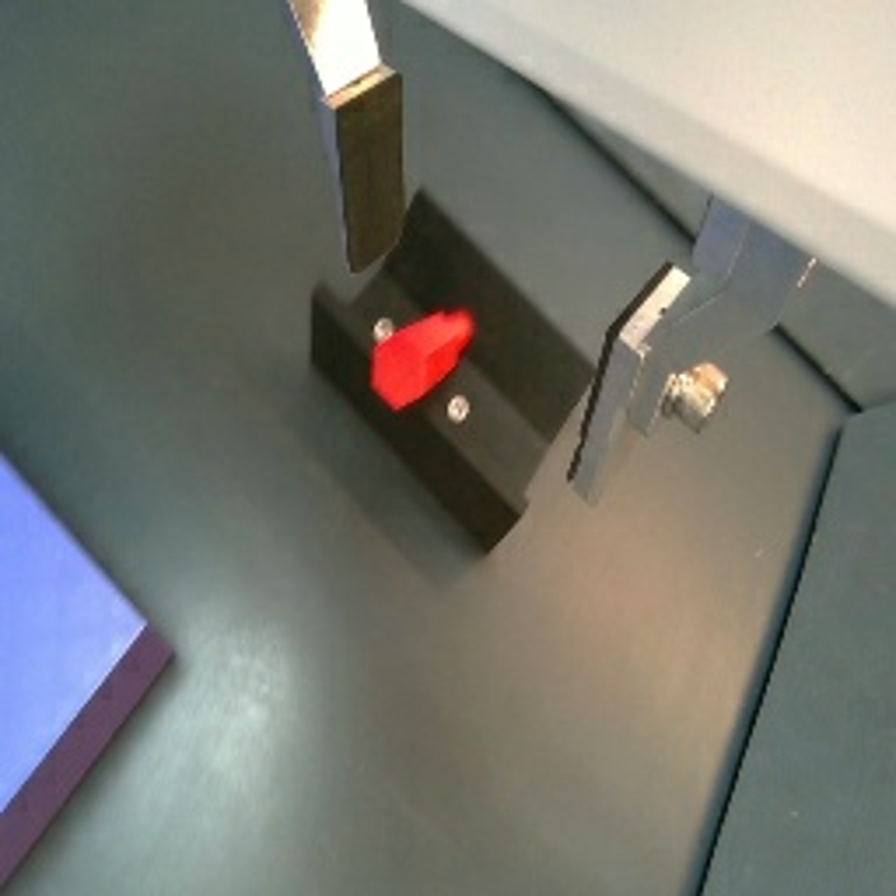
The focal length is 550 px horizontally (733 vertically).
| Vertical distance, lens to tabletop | 25.9 centimeters |
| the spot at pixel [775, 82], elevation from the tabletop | 22.5 centimeters |
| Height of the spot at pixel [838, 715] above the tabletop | 2.9 centimeters |
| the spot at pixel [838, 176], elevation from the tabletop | 22.5 centimeters |
